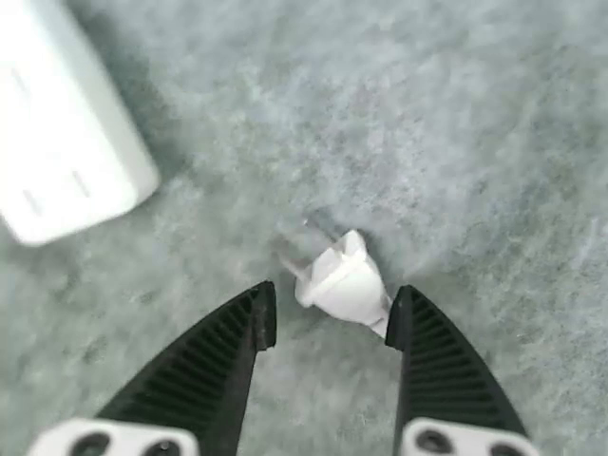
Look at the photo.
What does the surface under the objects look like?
Mottled grey, slightly greenish

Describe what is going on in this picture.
A gripper with two dark fingers is positioned around a small white plug with metal prongs. Part of a white block with slots in it is visible in the upper left corner.

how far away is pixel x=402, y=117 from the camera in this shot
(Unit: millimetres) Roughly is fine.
Approximately 115 mm.

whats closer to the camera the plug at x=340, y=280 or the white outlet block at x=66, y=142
The white outlet block, by the look of it.

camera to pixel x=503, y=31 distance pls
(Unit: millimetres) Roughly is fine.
Approximately 109 mm.

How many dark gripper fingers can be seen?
There are two dark gripper fingers.

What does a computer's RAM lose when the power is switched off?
The data stored in it

